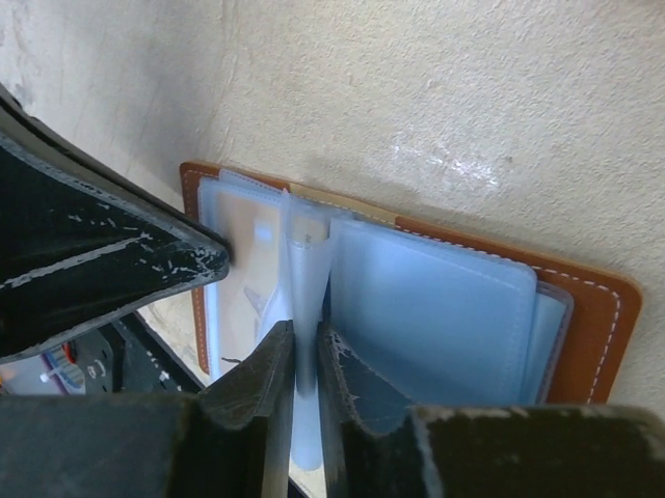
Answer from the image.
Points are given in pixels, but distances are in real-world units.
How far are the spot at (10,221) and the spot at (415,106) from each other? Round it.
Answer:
about 11 cm
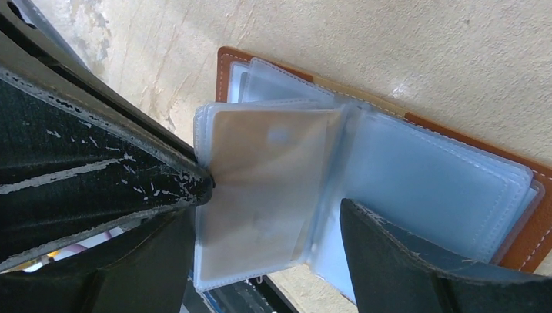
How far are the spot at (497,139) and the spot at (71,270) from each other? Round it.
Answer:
about 13 cm
